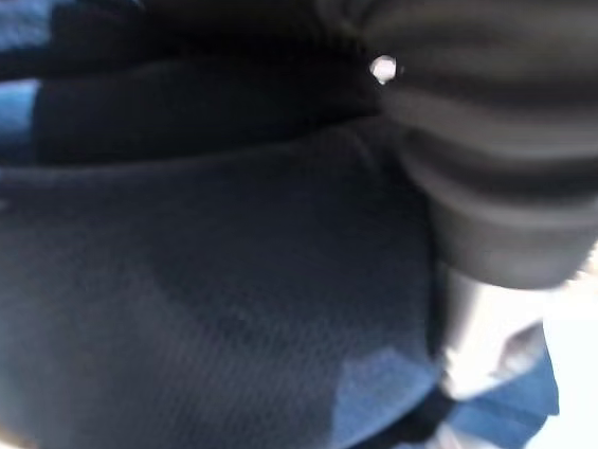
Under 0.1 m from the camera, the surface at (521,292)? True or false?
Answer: true
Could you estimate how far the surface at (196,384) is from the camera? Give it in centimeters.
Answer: It's roughly 6.0 cm from the lens.
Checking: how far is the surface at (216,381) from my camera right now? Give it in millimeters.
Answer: 61 mm, roughly.
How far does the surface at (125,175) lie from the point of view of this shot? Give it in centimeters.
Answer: Approximately 6.4 cm.
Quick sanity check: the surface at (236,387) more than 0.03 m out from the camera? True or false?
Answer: true
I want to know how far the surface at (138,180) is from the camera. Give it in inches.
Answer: The depth is 2.5 in.
